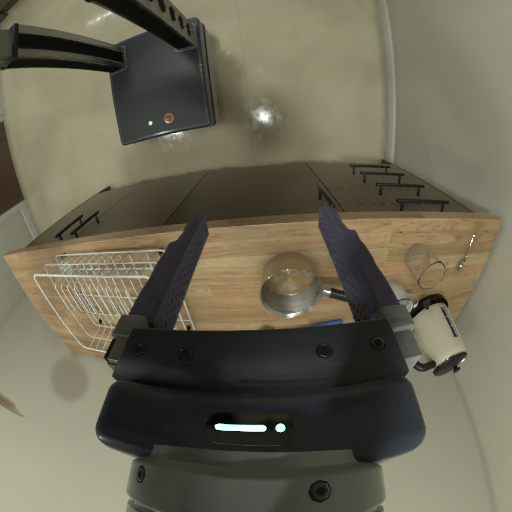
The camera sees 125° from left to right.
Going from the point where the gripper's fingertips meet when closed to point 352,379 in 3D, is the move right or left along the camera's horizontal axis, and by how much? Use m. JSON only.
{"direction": "right", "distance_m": 0.018}

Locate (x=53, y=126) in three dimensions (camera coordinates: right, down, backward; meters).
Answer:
(-1.449, -0.927, -1.043)

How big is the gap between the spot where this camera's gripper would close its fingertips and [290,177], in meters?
0.798

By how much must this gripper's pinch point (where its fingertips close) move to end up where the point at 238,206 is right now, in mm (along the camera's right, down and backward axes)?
(-56, -120, -513)

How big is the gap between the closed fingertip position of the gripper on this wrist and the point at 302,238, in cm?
34.1

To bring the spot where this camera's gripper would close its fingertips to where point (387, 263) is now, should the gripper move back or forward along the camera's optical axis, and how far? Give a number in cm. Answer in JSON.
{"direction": "forward", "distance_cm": 35.8}

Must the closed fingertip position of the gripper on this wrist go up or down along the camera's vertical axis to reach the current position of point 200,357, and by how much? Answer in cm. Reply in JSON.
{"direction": "down", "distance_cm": 5.3}

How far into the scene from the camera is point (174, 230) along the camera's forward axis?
0.497 meters

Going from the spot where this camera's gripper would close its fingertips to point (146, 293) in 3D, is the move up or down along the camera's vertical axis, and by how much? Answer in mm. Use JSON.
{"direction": "down", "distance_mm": 42}

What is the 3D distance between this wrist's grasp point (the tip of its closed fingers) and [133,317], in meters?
0.112

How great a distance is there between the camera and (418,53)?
0.580 metres

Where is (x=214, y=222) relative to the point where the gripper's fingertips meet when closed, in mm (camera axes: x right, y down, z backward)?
(-96, -48, -342)

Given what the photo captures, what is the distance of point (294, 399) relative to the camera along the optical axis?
4.5cm

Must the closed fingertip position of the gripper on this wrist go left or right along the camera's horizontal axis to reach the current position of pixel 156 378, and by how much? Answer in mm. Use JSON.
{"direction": "left", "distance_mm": 30}

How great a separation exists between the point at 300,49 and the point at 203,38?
50.6cm

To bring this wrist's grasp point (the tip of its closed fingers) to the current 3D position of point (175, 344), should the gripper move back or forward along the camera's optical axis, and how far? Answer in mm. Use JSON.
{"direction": "back", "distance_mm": 105}

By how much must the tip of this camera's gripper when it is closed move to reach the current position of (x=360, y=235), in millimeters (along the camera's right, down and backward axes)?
(227, -20, -317)

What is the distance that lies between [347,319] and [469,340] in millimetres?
552

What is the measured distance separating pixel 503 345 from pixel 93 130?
2.255 metres

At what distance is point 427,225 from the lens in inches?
18.04
